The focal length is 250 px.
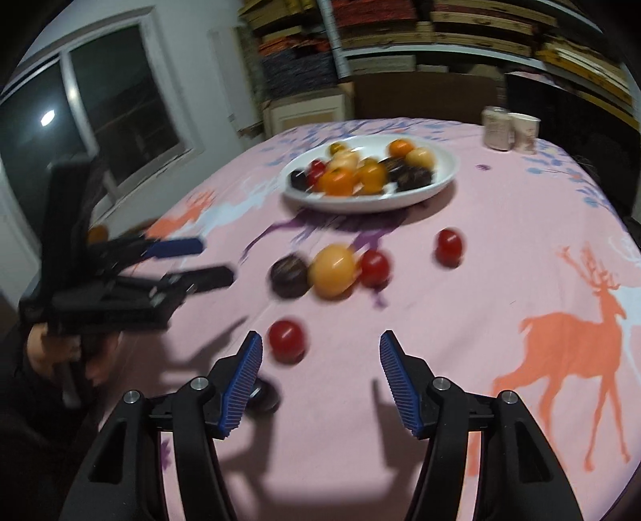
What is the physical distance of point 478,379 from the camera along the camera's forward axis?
0.128 meters

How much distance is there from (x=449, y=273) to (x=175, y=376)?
260 millimetres

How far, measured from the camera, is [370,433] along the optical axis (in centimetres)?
12.5

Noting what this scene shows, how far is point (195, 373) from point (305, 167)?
0.342 metres

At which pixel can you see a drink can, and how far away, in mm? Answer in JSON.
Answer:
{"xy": [496, 127], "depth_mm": 339}

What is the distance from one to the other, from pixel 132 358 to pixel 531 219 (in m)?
0.488

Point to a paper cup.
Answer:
(525, 127)

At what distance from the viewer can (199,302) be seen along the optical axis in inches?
9.43

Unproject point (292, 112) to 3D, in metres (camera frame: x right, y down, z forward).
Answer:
(-0.194, -1.044, 1.349)

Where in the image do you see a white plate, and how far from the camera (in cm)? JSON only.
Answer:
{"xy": [436, 184], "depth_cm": 23.2}

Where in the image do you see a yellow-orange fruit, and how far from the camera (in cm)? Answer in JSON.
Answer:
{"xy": [333, 269], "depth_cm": 19.2}

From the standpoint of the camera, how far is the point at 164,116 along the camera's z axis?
102.1cm

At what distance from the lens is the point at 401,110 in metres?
1.103

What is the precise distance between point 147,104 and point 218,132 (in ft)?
1.752

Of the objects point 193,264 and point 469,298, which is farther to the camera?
point 193,264

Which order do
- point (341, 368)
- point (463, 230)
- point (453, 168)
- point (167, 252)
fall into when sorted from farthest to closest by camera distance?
point (453, 168), point (463, 230), point (167, 252), point (341, 368)

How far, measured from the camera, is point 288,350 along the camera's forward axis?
0.162 m

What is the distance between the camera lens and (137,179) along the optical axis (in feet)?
3.328

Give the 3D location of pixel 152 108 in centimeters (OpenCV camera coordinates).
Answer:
(-100.7, -97.5, 94.5)

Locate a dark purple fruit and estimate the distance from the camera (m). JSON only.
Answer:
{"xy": [289, 276], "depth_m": 0.210}

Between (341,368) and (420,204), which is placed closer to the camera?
(341,368)

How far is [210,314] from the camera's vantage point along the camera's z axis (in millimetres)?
226
